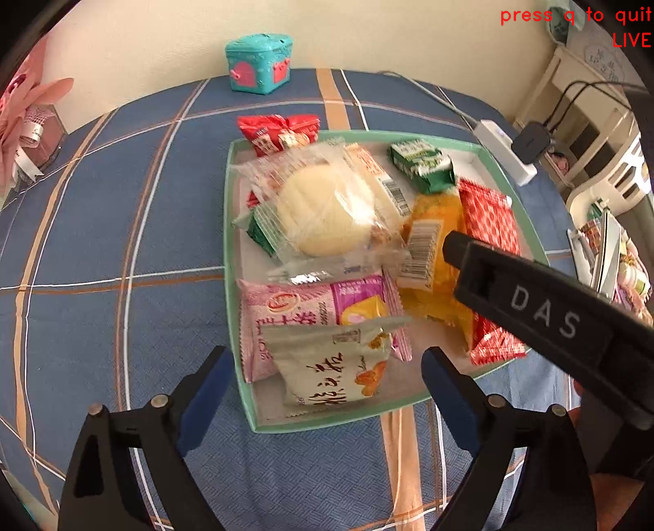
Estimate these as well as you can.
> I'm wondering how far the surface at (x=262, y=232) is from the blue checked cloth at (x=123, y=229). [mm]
About 157 mm
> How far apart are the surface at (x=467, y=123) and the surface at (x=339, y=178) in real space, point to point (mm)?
About 354 mm
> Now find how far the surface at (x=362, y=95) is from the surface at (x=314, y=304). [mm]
About 323 mm
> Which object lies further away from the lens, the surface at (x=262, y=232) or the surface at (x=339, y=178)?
The surface at (x=262, y=232)
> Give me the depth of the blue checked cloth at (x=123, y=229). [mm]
About 183 mm
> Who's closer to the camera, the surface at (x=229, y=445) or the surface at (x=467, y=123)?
The surface at (x=229, y=445)
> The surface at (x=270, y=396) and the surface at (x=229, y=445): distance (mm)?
About 48 mm
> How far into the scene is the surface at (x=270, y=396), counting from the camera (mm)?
About 150 mm
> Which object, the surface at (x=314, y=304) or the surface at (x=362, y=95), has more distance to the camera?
The surface at (x=362, y=95)
